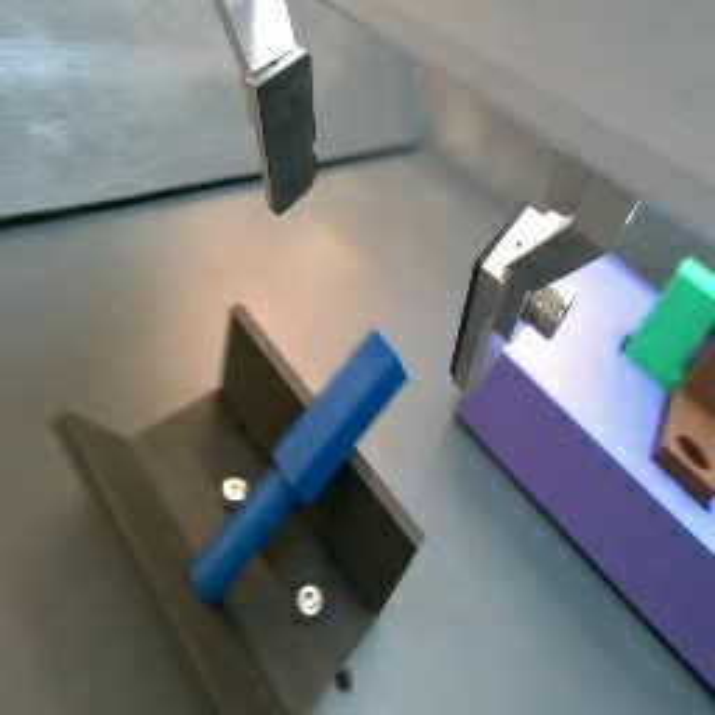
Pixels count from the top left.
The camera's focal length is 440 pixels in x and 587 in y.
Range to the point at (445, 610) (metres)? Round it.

0.21 m

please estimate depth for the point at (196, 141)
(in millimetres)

345 mm

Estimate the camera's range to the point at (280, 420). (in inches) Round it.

8 in

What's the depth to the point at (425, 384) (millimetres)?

305 mm

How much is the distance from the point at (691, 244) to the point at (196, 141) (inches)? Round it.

19 in

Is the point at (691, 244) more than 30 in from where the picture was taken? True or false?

false

